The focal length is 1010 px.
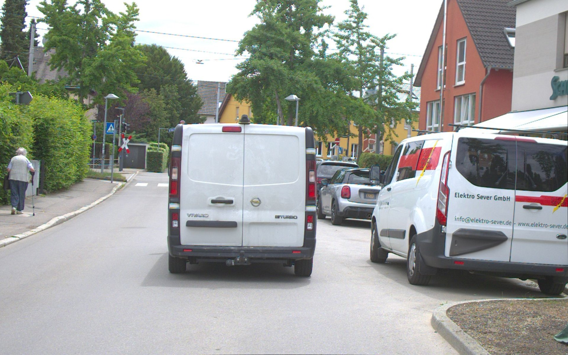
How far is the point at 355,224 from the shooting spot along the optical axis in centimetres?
2534

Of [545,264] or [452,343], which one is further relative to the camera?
[545,264]

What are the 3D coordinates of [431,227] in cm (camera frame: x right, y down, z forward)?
(184, 66, 1246)

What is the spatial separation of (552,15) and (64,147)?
54.0 ft

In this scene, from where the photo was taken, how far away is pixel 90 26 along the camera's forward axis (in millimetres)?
52980

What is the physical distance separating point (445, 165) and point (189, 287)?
11.2 ft

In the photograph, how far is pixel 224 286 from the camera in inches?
467

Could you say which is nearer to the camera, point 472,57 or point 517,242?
point 517,242

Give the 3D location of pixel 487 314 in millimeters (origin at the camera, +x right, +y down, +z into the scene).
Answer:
(1976, 1340, 9752)

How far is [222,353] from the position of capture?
7.80 meters

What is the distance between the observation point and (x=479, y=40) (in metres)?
45.0

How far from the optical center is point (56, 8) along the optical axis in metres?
52.0

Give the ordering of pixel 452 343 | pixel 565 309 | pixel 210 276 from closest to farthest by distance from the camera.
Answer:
pixel 452 343
pixel 565 309
pixel 210 276

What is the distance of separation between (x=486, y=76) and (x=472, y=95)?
2017mm

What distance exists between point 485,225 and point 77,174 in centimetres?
2684

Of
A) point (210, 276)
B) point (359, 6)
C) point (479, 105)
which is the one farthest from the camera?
point (359, 6)

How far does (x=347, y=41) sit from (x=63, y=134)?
102 feet

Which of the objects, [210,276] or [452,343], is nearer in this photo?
[452,343]

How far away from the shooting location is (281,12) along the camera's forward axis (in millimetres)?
46061

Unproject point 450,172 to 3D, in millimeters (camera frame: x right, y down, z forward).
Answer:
(2017, -22, 12145)

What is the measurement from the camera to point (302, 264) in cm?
1238

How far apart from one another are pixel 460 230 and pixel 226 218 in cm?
276

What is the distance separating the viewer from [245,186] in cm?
1197
